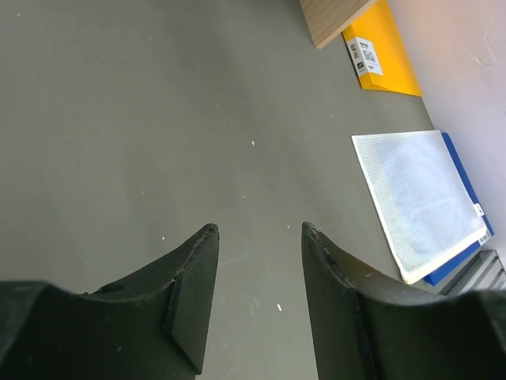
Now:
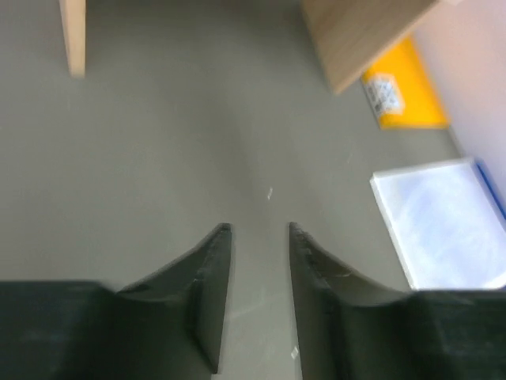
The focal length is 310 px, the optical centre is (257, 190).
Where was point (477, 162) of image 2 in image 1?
[443, 133]
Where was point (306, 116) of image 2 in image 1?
[290, 68]
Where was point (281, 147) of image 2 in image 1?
[264, 97]
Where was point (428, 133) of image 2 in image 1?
[403, 100]
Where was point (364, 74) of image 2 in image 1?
[346, 31]
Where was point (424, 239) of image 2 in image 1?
[400, 201]
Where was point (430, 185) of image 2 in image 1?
[405, 150]
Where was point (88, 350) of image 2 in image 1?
on the gripper
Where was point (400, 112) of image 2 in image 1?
[381, 73]
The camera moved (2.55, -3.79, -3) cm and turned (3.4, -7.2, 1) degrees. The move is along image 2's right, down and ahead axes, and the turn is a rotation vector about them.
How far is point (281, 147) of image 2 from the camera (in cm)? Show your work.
In image 1: (264, 97)
Lens distortion: small
Corrected for the turn = (264, 97) rotated by (-3.4, 7.2, -1) degrees = (301, 115)
Parallax in y = 115 − 147 = -32 px
Pixels from centre = 115 − 190 = -75 px
Depth = (focal length × move down − pixels from centre × move ahead) / parallax = (310 × (-3.79) − (-75) × (-3)) / (-32) = (-1174.9 − 225) / (-32) = -1399.9 / (-32) = 43.7 cm
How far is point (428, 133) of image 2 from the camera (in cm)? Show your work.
In image 1: (403, 100)
Lens distortion: small
Corrected for the turn = (403, 100) rotated by (-3.4, 7.2, -1) degrees = (449, 111)
Parallax in y = 111 − 133 = -22 px
Pixels from centre = 111 − 190 = -79 px
Depth = (focal length × move down − pixels from centre × move ahead) / parallax = (310 × (-3.79) − (-79) × (-3)) / (-22) = (-1174.9 − 237) / (-22) = -1411.9 / (-22) = 64.2 cm
